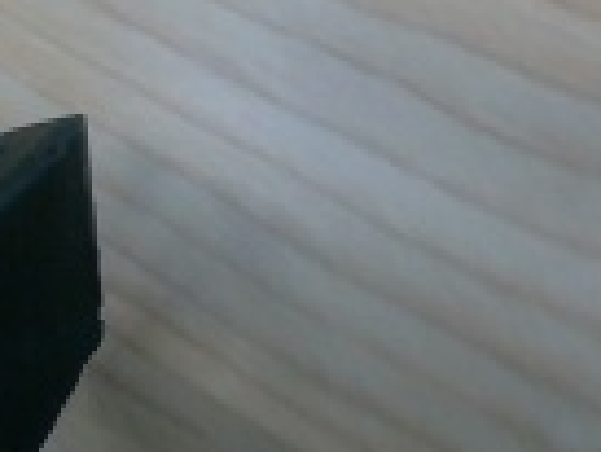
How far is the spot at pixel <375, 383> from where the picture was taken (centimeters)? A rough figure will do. 10 cm
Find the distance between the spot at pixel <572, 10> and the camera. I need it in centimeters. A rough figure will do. 12 cm
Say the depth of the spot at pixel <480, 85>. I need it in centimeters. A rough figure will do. 12 cm
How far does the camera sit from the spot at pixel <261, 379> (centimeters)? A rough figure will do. 11 cm
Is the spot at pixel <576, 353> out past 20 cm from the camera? no
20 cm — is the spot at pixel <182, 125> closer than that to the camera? yes
